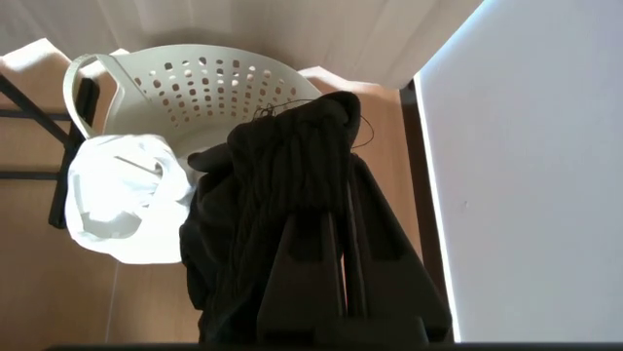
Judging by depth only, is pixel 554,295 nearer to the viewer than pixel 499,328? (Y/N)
Y
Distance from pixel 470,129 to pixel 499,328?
18 in
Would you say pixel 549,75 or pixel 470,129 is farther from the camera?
Pixel 470,129
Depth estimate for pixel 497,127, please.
28 in
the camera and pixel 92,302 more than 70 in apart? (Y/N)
N
